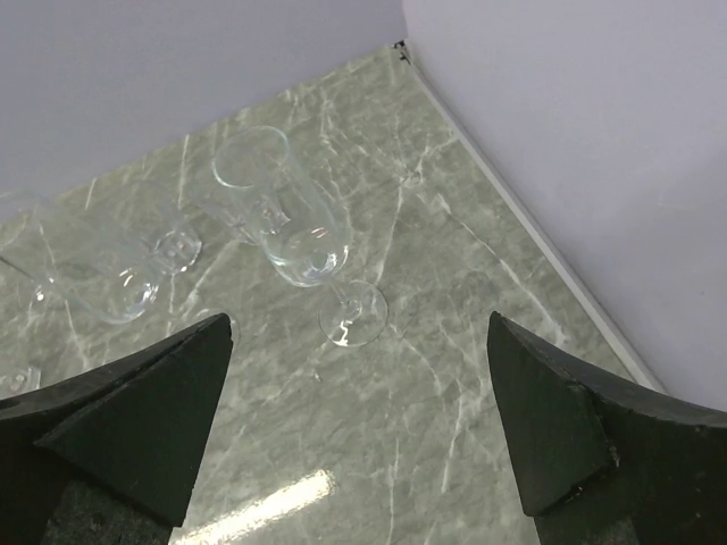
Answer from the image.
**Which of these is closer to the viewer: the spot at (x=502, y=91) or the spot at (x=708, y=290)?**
spot at (x=708, y=290)

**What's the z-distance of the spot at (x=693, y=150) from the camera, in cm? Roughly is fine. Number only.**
26

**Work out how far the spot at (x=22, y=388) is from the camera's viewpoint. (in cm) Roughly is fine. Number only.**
51

